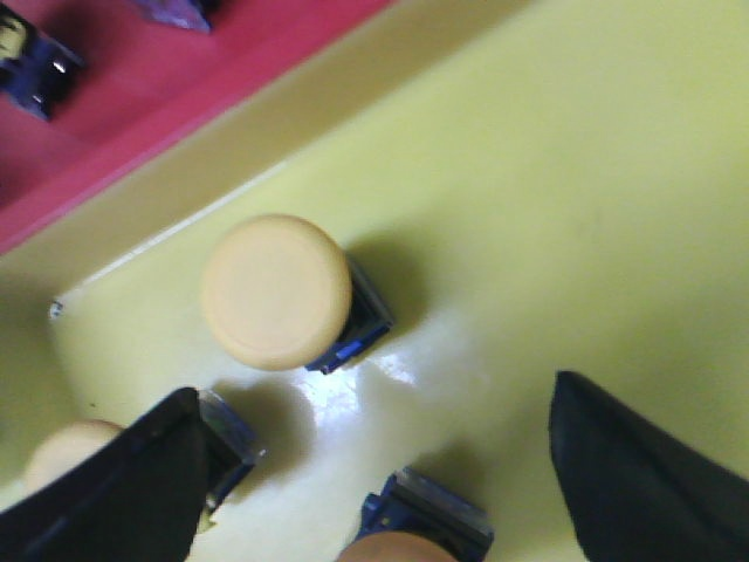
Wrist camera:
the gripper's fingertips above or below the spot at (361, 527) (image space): Above.
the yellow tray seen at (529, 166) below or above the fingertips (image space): Above.
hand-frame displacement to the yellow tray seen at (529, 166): Right: 2 inches; up: 1 inch; forward: 4 inches.
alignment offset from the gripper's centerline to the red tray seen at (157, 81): Left: 4 inches; up: 2 inches.
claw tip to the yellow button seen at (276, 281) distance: 2 inches.
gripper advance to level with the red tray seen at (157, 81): 6 inches.
